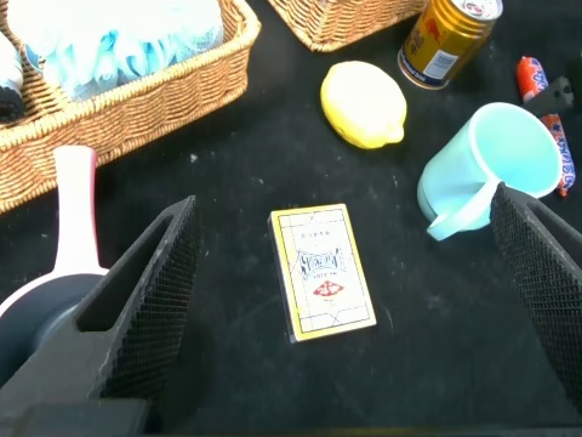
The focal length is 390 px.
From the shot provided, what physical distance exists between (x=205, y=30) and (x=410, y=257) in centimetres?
23.5

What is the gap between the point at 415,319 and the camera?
305 millimetres

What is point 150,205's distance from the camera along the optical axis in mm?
301

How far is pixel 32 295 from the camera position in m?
0.220

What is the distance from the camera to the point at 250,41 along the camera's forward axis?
0.977 feet

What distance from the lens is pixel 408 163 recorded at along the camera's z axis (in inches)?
14.47

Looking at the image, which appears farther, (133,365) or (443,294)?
(443,294)

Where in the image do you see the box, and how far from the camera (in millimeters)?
[323,270], 290 millimeters

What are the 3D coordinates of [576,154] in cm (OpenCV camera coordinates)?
(32.3, -7.2, 41.9)

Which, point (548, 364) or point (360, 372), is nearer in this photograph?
point (360, 372)

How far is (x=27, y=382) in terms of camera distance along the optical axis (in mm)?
64

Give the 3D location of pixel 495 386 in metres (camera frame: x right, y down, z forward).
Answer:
(0.160, 0.131, 0.294)

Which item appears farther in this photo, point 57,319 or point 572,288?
point 57,319

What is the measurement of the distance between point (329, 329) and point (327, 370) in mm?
31

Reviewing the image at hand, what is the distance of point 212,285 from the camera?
0.287m

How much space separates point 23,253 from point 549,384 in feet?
1.331

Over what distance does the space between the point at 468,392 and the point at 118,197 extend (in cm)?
30.2

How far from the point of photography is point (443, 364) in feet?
0.965
